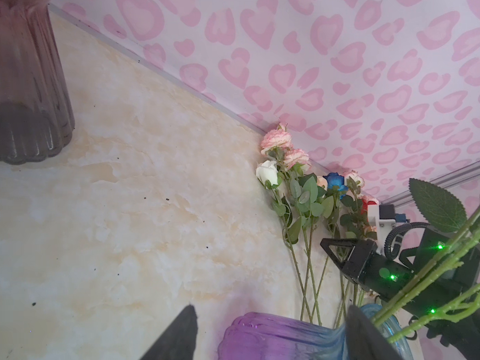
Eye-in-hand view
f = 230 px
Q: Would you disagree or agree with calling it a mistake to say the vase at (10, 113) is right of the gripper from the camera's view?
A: Agree
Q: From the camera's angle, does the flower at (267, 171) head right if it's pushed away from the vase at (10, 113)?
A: Yes
